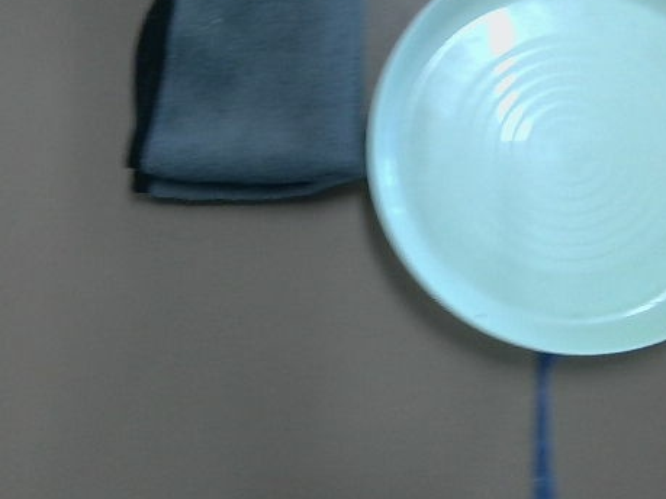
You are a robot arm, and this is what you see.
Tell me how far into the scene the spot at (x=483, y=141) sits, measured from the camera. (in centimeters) The depth is 32.2 centimeters.
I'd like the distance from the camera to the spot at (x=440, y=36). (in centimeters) About 32.3 centimeters.
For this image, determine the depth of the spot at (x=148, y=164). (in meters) Somewhere near 0.311 meters.
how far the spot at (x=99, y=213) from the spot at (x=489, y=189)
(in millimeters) Estimated: 191 millimeters.
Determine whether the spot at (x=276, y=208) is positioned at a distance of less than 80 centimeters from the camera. Yes
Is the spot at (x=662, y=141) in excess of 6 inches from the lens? Yes
